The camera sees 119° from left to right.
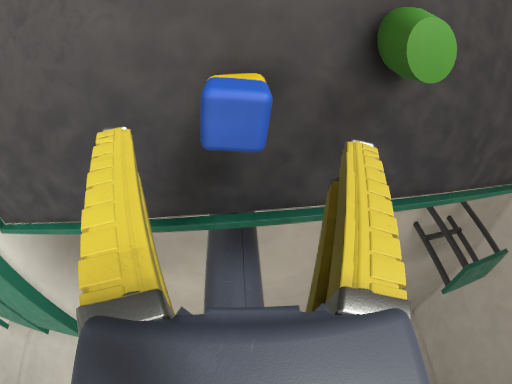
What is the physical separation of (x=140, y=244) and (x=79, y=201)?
0.394 m

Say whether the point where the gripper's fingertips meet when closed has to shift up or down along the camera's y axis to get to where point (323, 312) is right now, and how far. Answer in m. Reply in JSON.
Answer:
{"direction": "down", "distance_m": 0.051}

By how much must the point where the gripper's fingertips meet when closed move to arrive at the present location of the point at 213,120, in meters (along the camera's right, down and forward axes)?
(-0.022, -0.035, 0.035)

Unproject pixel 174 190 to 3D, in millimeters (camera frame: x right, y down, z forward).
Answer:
(-121, -2, 355)

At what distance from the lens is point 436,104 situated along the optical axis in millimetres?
280

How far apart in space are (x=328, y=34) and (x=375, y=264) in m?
0.252

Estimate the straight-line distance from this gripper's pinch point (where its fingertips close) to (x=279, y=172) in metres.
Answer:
0.207

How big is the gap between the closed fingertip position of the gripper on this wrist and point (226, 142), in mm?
54

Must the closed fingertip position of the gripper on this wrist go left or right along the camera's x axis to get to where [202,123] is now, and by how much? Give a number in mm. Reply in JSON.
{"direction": "left", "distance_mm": 31}

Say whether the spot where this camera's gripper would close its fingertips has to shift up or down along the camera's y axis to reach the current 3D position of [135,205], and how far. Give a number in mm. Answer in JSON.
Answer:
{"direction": "down", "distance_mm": 24}

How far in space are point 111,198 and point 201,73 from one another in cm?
21.5

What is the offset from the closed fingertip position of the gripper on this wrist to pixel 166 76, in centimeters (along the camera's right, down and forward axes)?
(-9.0, -11.0, 9.9)

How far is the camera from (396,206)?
0.389 meters

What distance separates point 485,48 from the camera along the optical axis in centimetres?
21.1

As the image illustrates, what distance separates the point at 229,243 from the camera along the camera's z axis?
0.626 metres

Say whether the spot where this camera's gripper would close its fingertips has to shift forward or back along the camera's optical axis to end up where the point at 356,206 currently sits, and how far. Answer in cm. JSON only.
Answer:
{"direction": "back", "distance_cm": 5.2}

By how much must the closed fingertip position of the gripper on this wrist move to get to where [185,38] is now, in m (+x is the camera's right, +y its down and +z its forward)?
(-0.064, -0.143, 0.074)

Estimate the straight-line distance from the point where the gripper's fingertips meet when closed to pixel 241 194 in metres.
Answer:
0.226

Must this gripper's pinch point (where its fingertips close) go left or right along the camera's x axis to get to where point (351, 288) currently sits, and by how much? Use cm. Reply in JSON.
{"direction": "right", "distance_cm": 3.7}

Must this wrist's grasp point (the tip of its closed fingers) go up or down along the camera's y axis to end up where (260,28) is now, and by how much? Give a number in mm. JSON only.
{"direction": "up", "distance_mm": 151}
